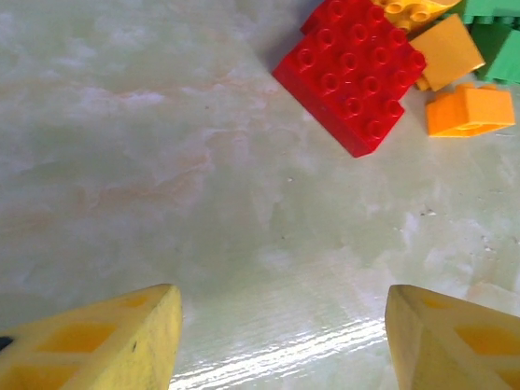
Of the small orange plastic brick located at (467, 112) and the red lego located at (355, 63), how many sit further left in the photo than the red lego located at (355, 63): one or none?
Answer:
None
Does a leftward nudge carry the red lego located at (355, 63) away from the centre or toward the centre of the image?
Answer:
Toward the centre
